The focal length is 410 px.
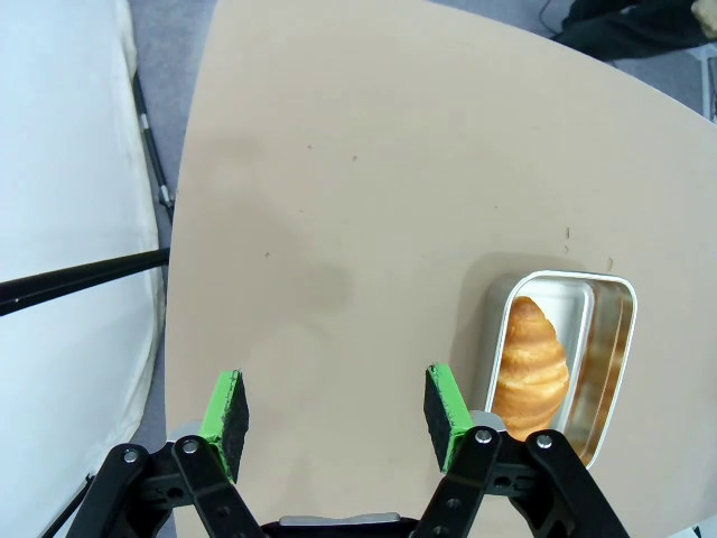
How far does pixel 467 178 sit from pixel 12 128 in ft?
3.073

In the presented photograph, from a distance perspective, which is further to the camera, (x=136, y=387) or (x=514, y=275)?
(x=136, y=387)

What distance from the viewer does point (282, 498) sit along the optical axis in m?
0.336

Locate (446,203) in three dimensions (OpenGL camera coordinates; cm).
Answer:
(7.5, 5.8, -30.6)

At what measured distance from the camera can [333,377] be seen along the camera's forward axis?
32.1 centimetres

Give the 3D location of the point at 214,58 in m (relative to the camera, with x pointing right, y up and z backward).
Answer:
(-0.108, 0.175, -0.281)

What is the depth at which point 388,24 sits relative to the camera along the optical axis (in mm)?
285

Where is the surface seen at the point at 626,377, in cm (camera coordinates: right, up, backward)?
(28.2, -10.1, -33.9)

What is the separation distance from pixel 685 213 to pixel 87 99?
136.1 centimetres

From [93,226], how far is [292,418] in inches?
37.30

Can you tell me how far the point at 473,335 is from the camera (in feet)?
1.057

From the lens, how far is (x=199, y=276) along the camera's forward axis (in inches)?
11.95

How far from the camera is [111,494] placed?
75 millimetres

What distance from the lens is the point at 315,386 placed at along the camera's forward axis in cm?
32.1

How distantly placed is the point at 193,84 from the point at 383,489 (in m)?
1.369

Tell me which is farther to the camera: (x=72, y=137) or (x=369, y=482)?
(x=72, y=137)

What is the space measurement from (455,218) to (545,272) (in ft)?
0.267

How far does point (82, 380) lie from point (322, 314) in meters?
1.033

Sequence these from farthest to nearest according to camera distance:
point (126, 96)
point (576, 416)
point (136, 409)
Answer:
point (136, 409), point (126, 96), point (576, 416)

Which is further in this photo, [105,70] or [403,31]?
[105,70]

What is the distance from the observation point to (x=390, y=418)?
0.329 meters

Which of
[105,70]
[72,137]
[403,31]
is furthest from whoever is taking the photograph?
[105,70]

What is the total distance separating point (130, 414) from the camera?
1289 millimetres
